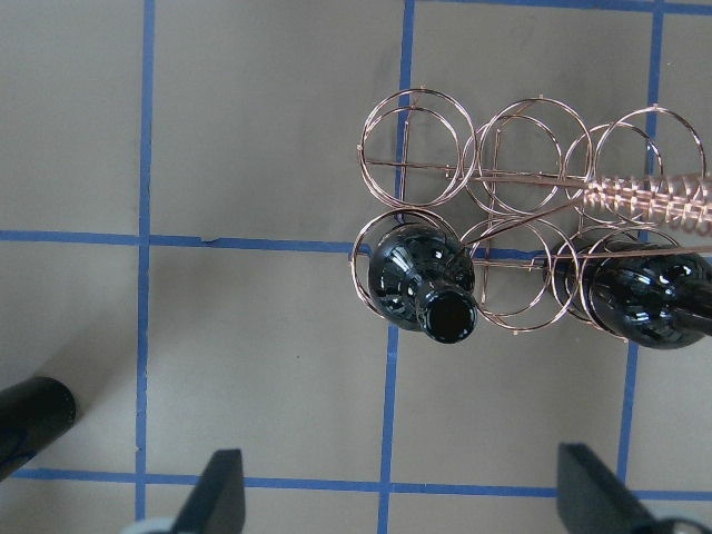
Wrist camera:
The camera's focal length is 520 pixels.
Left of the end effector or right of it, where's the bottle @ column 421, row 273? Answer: Right.
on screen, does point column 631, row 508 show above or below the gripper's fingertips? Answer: Below.
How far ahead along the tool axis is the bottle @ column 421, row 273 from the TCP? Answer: 0.165 meters.
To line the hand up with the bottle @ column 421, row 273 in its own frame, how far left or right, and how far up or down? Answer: Right 0.026 meters, up 0.036 meters.
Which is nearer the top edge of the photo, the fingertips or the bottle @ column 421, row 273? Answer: The bottle @ column 421, row 273.
